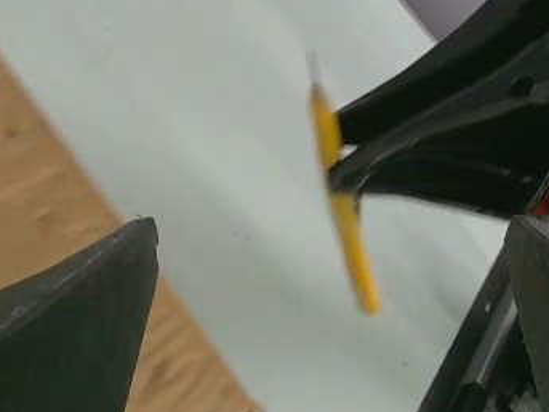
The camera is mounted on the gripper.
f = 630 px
Depth estimate for the point at <135, 138>, please.
[1] 1024 millimetres
[2] 229 millimetres
[3] 484 millimetres
3
Estimate, in the real 3D scene, the distance from the point at <474, 77> to the point at <309, 268>.
[1] 68 millimetres
[2] 149 millimetres
[3] 325 millimetres
3
Quick one: depth of the point at <496, 202>?
[1] 548 millimetres
[2] 232 millimetres
[3] 357 millimetres
[4] 151 millimetres
2
